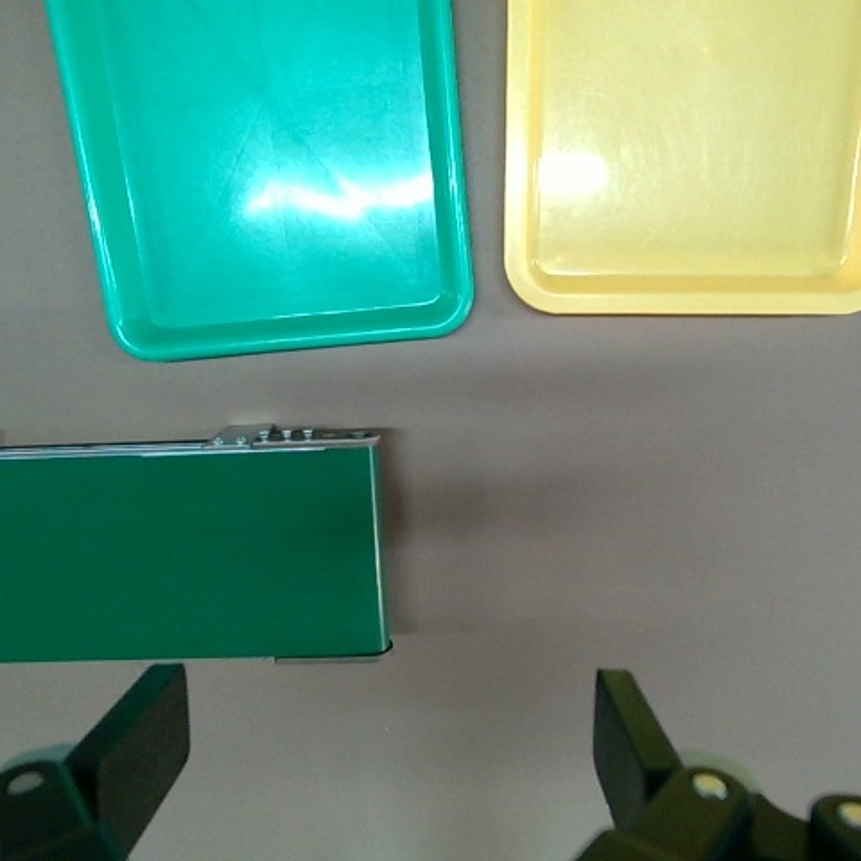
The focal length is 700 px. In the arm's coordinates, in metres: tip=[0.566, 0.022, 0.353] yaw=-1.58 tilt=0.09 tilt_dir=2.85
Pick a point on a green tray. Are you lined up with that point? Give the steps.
Green tray: pixel (266, 144)
Spot straight below the gripper: (436, 417)
Error right in the picture ≈ -0.112 m
Error up in the picture ≈ 0.192 m
Picture right, in the arm's axes = (cos(yaw), sin(yaw)) = (cos(-1.58), sin(-1.58)) = (-0.009, -1.000)
Picture up, in the arm's axes = (-sin(yaw), cos(yaw)) = (1.000, -0.009)
Move = error right × picture right + error up × picture up = -0.112 × (-0.009, -1.000) + 0.192 × (1.000, -0.009) = (0.193, 0.110) m
New position = tip + move = (0.566, 0.022) + (0.193, 0.110) = (0.759, 0.132) m
Distance to move = √(0.193² + 0.110²) = 0.222 m
Lined up (within 0.02 m)? 0.222 ≥ 0.02, so no
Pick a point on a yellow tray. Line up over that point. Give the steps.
Yellow tray: pixel (713, 153)
Spot straight below the gripper: (436, 417)
Error right in the picture ≈ 0.190 m
Error up in the picture ≈ 0.181 m
Picture right, in the arm's axes = (cos(yaw), sin(yaw)) = (cos(-1.58), sin(-1.58)) = (-0.009, -1.000)
Picture up, in the arm's axes = (-sin(yaw), cos(yaw)) = (1.000, -0.009)
Move = error right × picture right + error up × picture up = 0.190 × (-0.009, -1.000) + 0.181 × (1.000, -0.009) = (0.179, -0.192) m
New position = tip + move = (0.566, 0.022) + (0.179, -0.192) = (0.745, -0.170) m
Distance to move = √(0.179² + (-0.192)²) = 0.262 m
Lined up before the move (within 0.02 m)? 0.262 ≥ 0.02, so no
